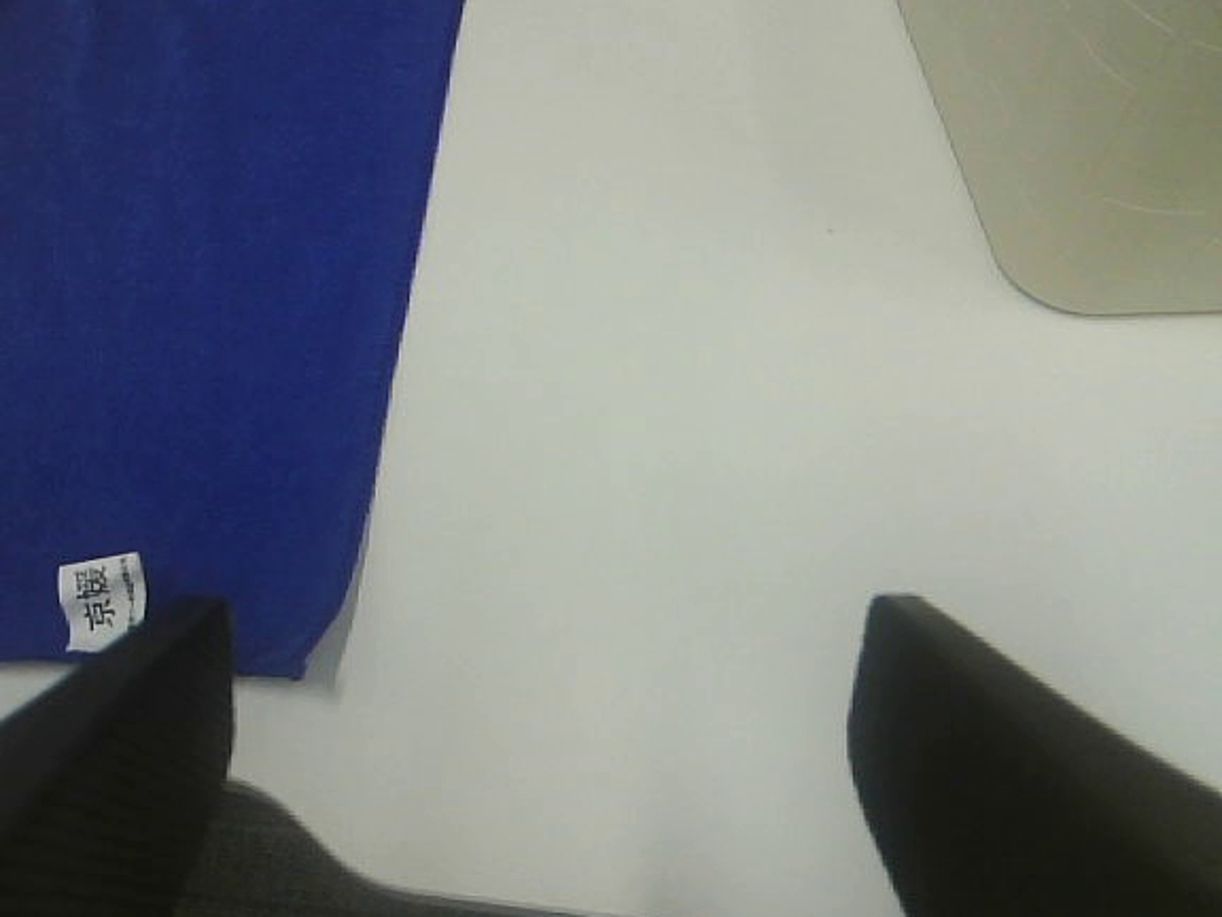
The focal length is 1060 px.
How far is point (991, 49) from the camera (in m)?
0.42
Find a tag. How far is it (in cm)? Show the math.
Location: (100, 603)
Opposite edges: (62, 610), (148, 596)
Size in the image = √((148 - 62)² + (610 - 596)²) = 87 px
Physical size ≈ 2.7 cm
Distance from the camera = focal length · physical size / size in the image = 1060 · 2.7 / 87 = 32.9 cm
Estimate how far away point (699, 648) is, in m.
0.34
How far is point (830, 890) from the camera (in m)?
0.30
